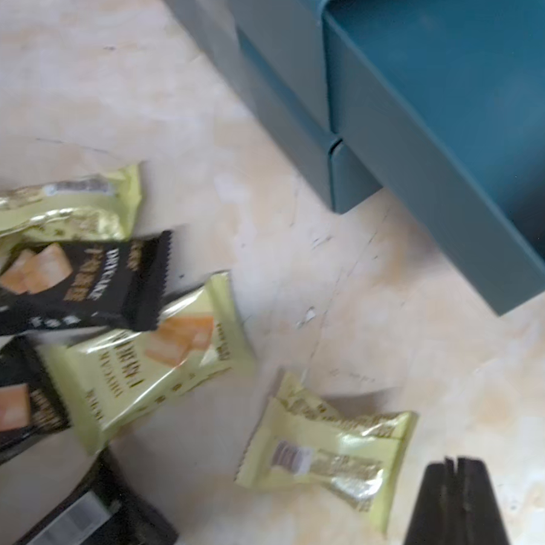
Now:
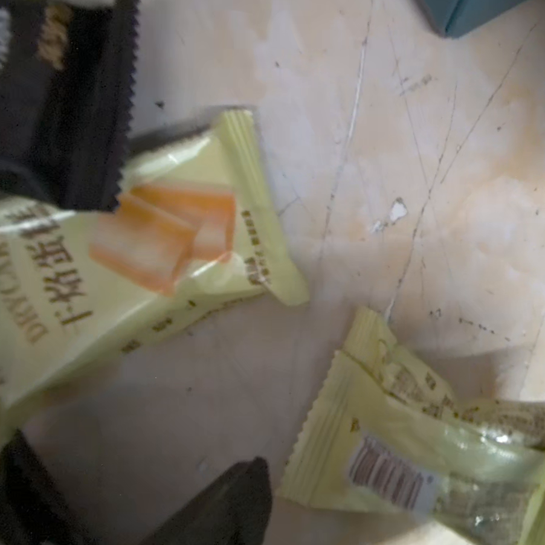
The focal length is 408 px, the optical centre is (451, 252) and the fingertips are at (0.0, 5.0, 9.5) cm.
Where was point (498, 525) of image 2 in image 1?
[355, 484]
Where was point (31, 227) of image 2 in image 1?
[119, 343]
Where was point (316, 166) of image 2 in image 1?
[263, 295]
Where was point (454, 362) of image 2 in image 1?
[346, 400]
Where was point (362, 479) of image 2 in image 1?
[276, 462]
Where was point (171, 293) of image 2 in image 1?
[180, 368]
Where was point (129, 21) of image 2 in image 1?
[167, 243]
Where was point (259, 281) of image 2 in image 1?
[224, 358]
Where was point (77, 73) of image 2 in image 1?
[143, 269]
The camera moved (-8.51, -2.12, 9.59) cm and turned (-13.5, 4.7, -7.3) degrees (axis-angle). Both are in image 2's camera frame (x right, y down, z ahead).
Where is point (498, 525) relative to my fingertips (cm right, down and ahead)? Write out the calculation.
In image 1: (355, 484)
Lens distortion: small
Without the rotation = (355, 484) rotated by (13.5, -4.7, 7.3) degrees = (309, 359)
Parallax in x = 309 - 498 = -189 px
Pixels from centre = 309 - 451 = -142 px
Depth = (focal length * move right - pixels from centre * move ahead) / parallax = (408 * (-8.51) - (-142) * 9.59) / (-189) = (-3472.08 - (-1361.78)) / (-189) = -2110.3 / (-189) = 11.2 cm
Right of the camera: about 1.3 cm
Down from the camera: about 7.0 cm
From the fingertips = (right, down, depth) - fingertips = (1.3, 7.0, 11.2) - (0.0, 5.0, 9.5) = (1.3, 2.0, 1.7) cm
Between the fingers? no
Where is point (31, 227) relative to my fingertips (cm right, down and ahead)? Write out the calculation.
In image 1: (119, 343)
Lens distortion: small
Without the rotation = (119, 343) rotated by (13.5, -4.7, 7.3) degrees = (61, 201)
Parallax in x = 61 - 31 = 30 px
Pixels from centre = 61 - 451 = -390 px
Depth = (focal length * move right - pixels from centre * move ahead) / parallax = (408 * (-8.51) - (-390) * 9.59) / 30 = (-3472.08 - (-3740.1)) / 30 = 268.02 / 30 = 8.9 cm
Right of the camera = (x - centre x) * depth / focal length = (31 - 451) * 8.9 / 408 = -9.2 cm
Down from the camera = (y - centre y) * depth / focal length = (227 - 252) * 8.9 / 408 = -0.5 cm
From the fingertips = (right, down, depth) - fingertips = (-9.2, -0.5, 8.9) - (0.0, 5.0, 9.5) = (-9.2, -5.5, -0.6) cm
Between the fingers? no
